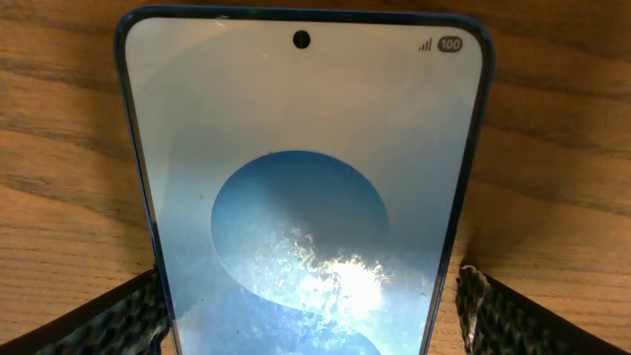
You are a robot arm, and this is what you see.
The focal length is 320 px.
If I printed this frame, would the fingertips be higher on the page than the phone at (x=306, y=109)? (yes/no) No
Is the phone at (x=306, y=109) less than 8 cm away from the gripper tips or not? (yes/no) Yes
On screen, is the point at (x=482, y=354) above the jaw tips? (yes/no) No
